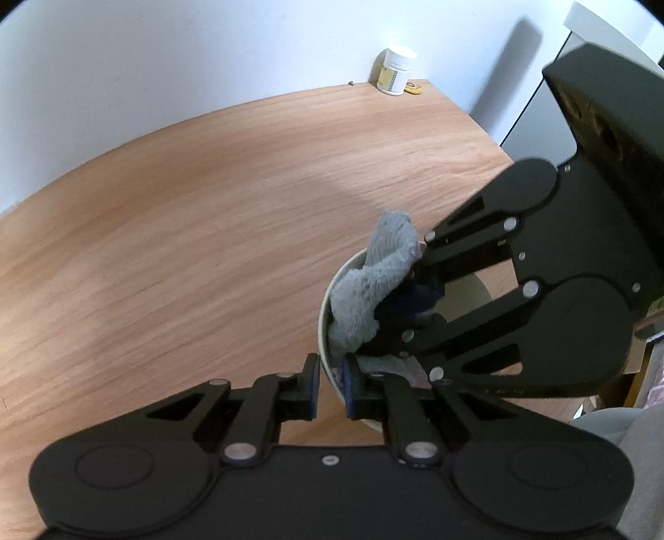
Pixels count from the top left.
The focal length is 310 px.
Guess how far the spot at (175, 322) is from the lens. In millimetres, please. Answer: 208 mm
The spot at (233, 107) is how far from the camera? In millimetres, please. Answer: 316 mm
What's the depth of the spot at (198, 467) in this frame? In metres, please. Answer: 0.049 m
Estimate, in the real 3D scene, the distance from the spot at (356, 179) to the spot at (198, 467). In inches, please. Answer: 11.3 in
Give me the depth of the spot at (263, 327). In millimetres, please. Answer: 219 mm
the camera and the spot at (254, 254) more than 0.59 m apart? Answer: No
